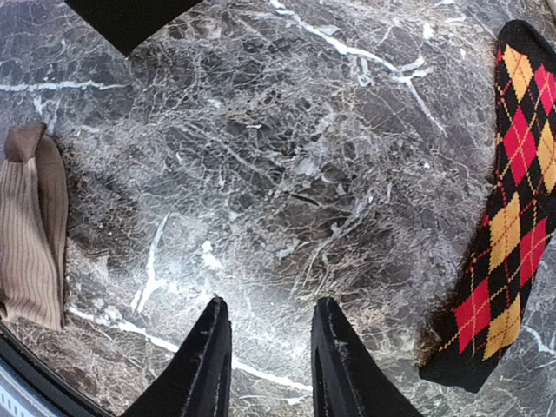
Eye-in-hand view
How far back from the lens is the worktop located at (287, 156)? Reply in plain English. Roughly 174 mm.
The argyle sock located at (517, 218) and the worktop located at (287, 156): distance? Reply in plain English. 170 mm or so.
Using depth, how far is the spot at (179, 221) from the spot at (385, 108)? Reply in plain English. Roughly 147 mm in a straight line.
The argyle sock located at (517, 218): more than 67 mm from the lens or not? yes
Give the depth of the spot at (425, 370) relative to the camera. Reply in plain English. Depth: 167 mm.
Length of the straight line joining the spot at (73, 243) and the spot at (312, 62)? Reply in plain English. Roughly 206 mm in a straight line.
